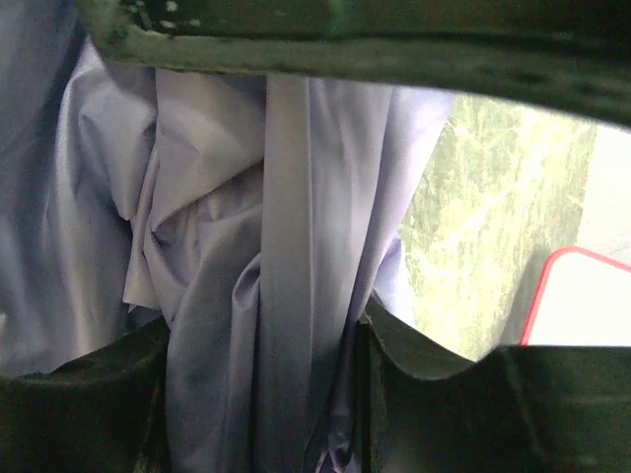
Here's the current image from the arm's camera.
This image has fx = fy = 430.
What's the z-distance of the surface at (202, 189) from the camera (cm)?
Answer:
Approx. 9.6 centimeters
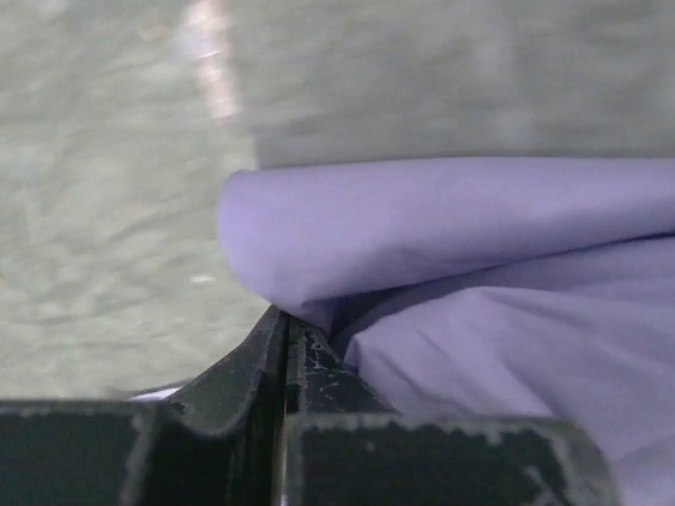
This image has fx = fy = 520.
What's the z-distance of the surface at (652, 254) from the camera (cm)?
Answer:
Approx. 11.9 centimeters
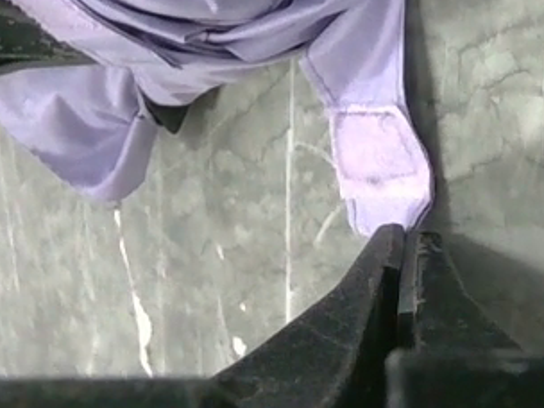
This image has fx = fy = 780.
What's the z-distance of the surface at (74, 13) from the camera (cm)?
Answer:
Approx. 15.1 centimeters
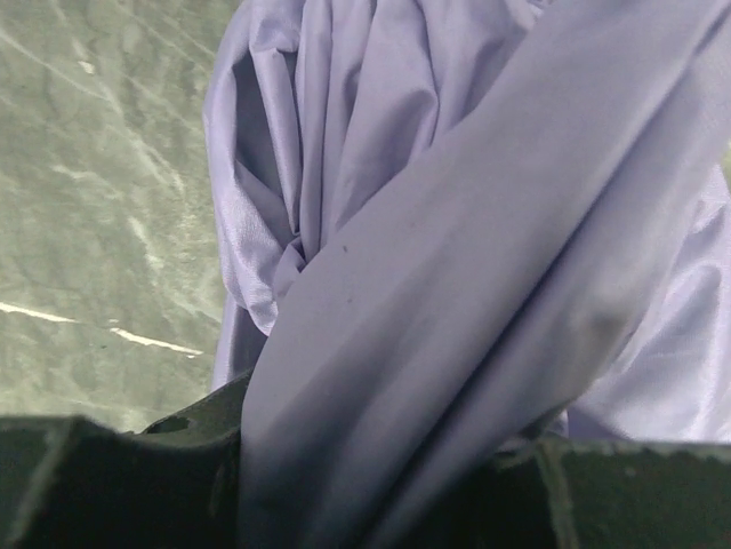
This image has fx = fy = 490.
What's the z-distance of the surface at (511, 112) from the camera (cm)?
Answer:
Approx. 6.3 centimeters
